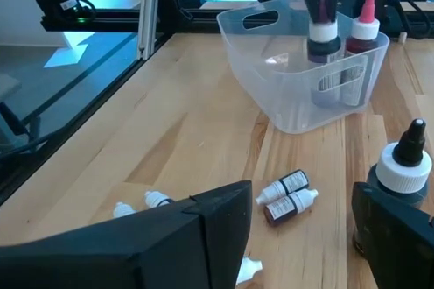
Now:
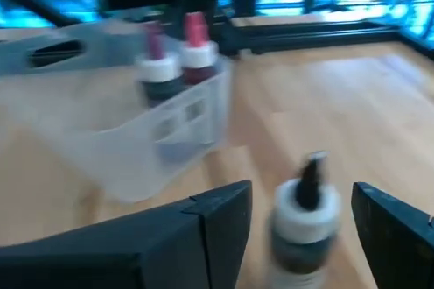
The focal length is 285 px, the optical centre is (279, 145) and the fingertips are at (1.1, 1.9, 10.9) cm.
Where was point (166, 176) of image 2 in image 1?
[314, 123]
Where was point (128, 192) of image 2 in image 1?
[285, 125]
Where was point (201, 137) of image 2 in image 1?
[348, 99]
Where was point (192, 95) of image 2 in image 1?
[349, 62]
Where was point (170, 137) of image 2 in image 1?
[325, 92]
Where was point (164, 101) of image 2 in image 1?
[324, 63]
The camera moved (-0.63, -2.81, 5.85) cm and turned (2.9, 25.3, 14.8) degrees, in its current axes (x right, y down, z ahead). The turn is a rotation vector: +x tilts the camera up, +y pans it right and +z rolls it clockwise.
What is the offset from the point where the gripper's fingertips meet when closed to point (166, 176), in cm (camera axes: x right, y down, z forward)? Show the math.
Same point in image 1: (314, 123)
Lens distortion: small
Corrected for the turn = (314, 123) rotated by (-2.9, -25.3, -14.8) degrees = (181, 145)
Disparity in y = 145 − 176 = -31 px
Pixels from centre = 145 − 145 = 0 px
Depth = (focal length × move down − pixels from centre × move ahead) ÷ disparity = (285 × (-2.81) − 0 × 5.85) ÷ (-31) = (-800.85 − 0) ÷ (-31) = -800.85 ÷ (-31) = 25.8 cm
Right of the camera = (x − centre x) × depth ÷ focal length = (166 − 279) × 25.8 ÷ 285 = -10.2 cm
Down from the camera = (y − centre y) × depth ÷ focal length = (176 − 145) × 25.8 ÷ 285 = 2.8 cm
Offset = (right, down, depth) − fingertips = (-10.2, 2.8, 25.8) − (1.1, 1.9, 10.9) = (-11.3, 0.9, 14.9) cm
Between the fingers? no
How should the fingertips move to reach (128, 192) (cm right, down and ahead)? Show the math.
Same point in image 1: (285, 125)
Lens distortion: small
Corrected for the turn = (285, 125) rotated by (-2.9, -25.3, -14.8) degrees = (149, 155)
Disparity in y = 155 − 192 = -37 px
Pixels from centre = 155 − 145 = 10 px
Depth = (focal length × move down − pixels from centre × move ahead) ÷ disparity = (285 × (-2.81) − 10 × 5.85) ÷ (-37) = (-800.85 − 58.5) ÷ (-37) = -859.35 ÷ (-37) = 23.2 cm
Right of the camera = (x − centre x) × depth ÷ focal length = (128 − 279) × 23.2 ÷ 285 = -12.3 cm
Down from the camera = (y − centre y) × depth ÷ focal length = (192 − 145) × 23.2 ÷ 285 = 3.8 cm
Offset = (right, down, depth) − fingertips = (-12.3, 3.8, 23.2) − (1.1, 1.9, 10.9) = (-13.4, 1.9, 12.3) cm
Between the fingers? no
